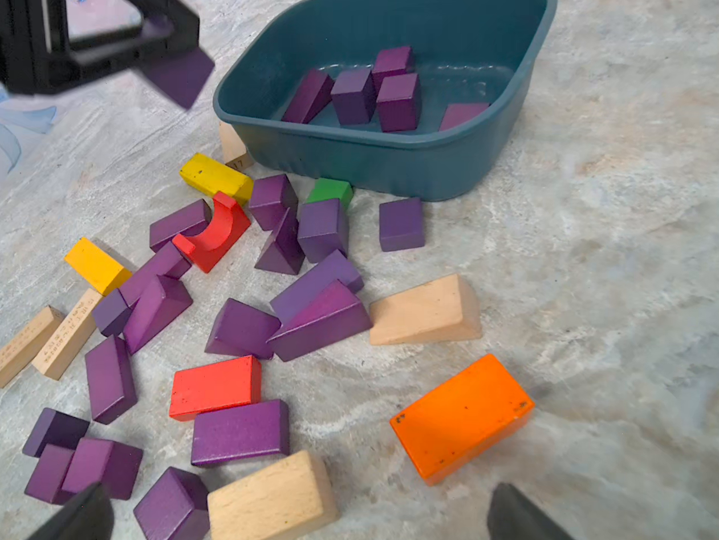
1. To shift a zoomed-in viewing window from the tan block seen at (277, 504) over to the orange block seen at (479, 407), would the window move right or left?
right
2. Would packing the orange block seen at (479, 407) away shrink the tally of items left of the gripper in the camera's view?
no
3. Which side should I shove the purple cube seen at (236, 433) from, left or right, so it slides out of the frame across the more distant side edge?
left
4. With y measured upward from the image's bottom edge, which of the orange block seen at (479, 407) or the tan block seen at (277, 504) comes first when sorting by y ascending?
the tan block
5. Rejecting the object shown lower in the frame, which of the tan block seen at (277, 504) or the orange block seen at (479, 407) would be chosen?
the orange block
